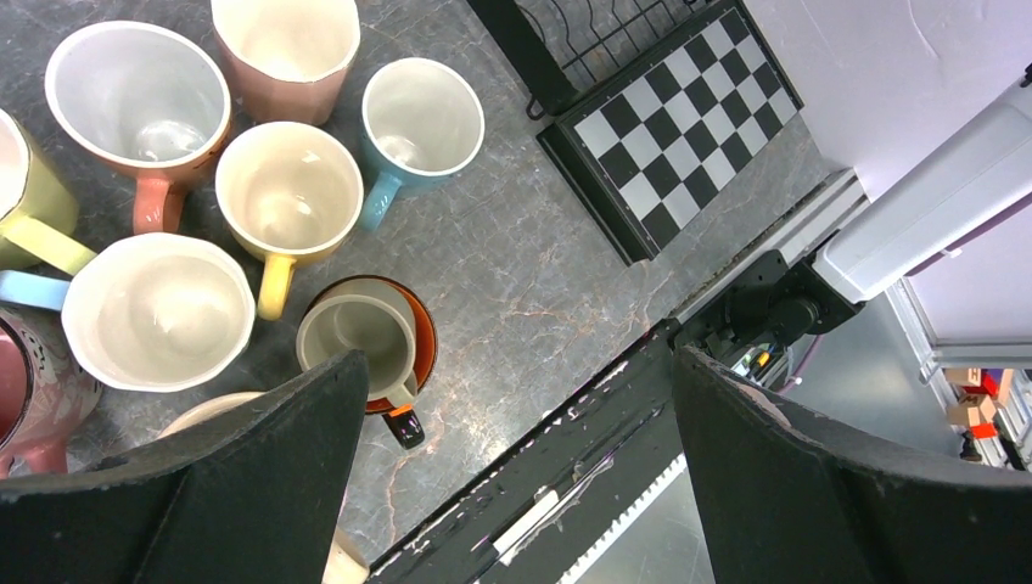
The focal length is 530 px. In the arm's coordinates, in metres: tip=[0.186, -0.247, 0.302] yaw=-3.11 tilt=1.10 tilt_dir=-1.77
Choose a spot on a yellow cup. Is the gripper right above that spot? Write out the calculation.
Yellow cup: at (37, 201)
Spot straight below the gripper: (396, 372)
Offset right in the picture ~ -0.177 m
Offset up in the picture ~ 0.084 m
Picture right, in the arm's axes = (cos(yaw), sin(yaw)) = (cos(-3.11), sin(-3.11)) = (-1.000, -0.032)
Picture up, in the arm's axes = (-sin(yaw), cos(yaw)) = (0.032, -1.000)
Move = offset right * picture right + offset up * picture up = -0.177 * (-1.000, -0.032) + 0.084 * (0.032, -1.000) = (0.180, -0.078) m
Goal = tip + move = (0.186, -0.247) + (0.180, -0.078) = (0.366, -0.325) m
Length of the move = sqrt(0.180**2 + (-0.078)**2) = 0.196 m
Lined up (within 0.02 m)? 0.196 >= 0.02, so no
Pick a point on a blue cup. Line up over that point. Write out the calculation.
Blue cup: at (420, 104)
Spot straight below the gripper: (396, 372)
Offset right in the picture ~ 0.019 m
Offset up in the picture ~ 0.195 m
Picture right, in the arm's axes = (cos(yaw), sin(yaw)) = (cos(-3.11), sin(-3.11)) = (-1.000, -0.032)
Picture up, in the arm's axes = (-sin(yaw), cos(yaw)) = (0.032, -1.000)
Move = offset right * picture right + offset up * picture up = 0.019 * (-1.000, -0.032) + 0.195 * (0.032, -1.000) = (-0.013, -0.196) m
Goal = tip + move = (0.186, -0.247) + (-0.013, -0.196) = (0.173, -0.443) m
Length of the move = sqrt((-0.013)**2 + (-0.196)**2) = 0.196 m
Lined up already (within 0.02 m)? 0.196 >= 0.02, so no
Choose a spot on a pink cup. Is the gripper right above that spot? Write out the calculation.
Pink cup: at (48, 389)
Spot straight below the gripper: (396, 372)
Offset right in the picture ~ -0.163 m
Offset up in the picture ~ -0.009 m
Picture right, in the arm's axes = (cos(yaw), sin(yaw)) = (cos(-3.11), sin(-3.11)) = (-1.000, -0.032)
Picture up, in the arm's axes = (-sin(yaw), cos(yaw)) = (0.032, -1.000)
Move = offset right * picture right + offset up * picture up = -0.163 * (-1.000, -0.032) + (-0.009) * (0.032, -1.000) = (0.163, 0.014) m
Goal = tip + move = (0.186, -0.247) + (0.163, 0.014) = (0.349, -0.233) m
Length of the move = sqrt(0.163**2 + 0.014**2) = 0.164 m
Lined up (within 0.02 m)? 0.164 >= 0.02, so no
